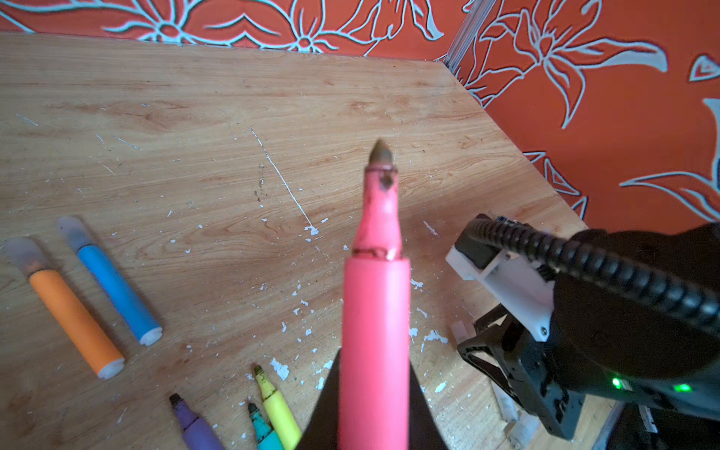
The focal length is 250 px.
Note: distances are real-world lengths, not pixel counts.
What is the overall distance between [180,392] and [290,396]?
86 millimetres

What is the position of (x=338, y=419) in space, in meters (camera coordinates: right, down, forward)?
(-0.007, 0.046, 0.062)

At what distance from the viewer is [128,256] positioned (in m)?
0.236

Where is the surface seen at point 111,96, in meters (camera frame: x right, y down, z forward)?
(-0.319, -0.141, 0.316)

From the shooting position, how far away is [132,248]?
24.1 cm

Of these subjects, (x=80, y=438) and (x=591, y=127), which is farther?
(x=591, y=127)

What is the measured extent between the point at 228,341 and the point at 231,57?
42.3 centimetres

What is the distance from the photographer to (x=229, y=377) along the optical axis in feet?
0.706

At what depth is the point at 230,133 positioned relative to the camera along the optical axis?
0.347 meters

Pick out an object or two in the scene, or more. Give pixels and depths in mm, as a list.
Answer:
- pink-red pen (376, 296): 53 mm

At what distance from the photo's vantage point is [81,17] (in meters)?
0.357

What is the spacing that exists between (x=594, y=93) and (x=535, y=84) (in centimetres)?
12.3

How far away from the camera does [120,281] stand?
0.216m

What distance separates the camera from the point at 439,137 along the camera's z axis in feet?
1.684

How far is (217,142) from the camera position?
0.332m

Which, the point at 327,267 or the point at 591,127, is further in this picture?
the point at 591,127

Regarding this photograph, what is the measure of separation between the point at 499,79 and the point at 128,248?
2.699 feet

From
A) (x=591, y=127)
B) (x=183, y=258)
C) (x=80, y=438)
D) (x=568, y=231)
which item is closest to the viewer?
(x=80, y=438)
